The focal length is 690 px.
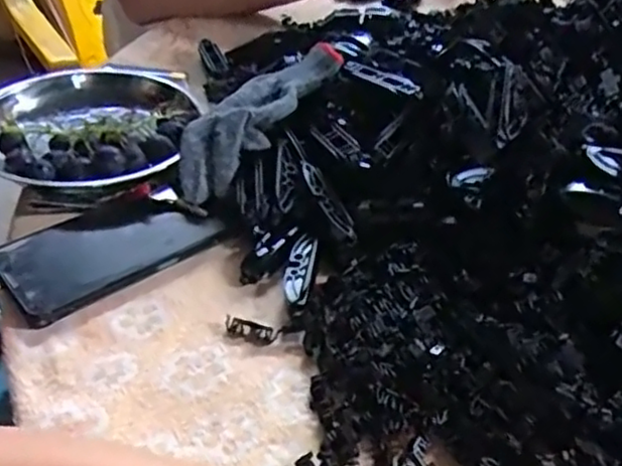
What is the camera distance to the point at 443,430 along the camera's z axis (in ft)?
1.251

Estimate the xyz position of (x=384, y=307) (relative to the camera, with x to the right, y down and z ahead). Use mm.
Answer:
(47, 48, 439)

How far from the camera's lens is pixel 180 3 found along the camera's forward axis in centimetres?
82.5

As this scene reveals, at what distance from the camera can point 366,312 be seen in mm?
437

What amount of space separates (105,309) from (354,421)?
0.179 metres

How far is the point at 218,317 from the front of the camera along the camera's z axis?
44.4 cm

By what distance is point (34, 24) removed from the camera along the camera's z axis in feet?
4.456

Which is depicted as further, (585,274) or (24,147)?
(24,147)

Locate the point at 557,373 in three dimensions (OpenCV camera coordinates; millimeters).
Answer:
(139, 80, 386)

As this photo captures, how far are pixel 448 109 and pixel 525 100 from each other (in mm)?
57

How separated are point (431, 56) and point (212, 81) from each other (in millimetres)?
219

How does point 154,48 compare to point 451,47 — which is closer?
point 451,47

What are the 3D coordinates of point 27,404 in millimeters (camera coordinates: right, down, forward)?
(-160, 97, 384)

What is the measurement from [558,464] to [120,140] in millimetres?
385

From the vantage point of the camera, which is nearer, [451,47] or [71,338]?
[71,338]

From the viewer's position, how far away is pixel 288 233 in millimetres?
489

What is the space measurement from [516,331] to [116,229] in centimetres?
28.3

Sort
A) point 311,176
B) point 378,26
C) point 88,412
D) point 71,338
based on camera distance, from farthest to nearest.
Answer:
point 378,26, point 311,176, point 71,338, point 88,412

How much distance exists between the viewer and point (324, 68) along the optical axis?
0.566m

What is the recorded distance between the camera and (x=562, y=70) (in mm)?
488

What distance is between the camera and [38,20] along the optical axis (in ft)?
4.501

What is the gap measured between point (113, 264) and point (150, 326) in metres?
0.057

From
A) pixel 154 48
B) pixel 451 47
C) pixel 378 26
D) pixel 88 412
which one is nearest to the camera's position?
pixel 88 412
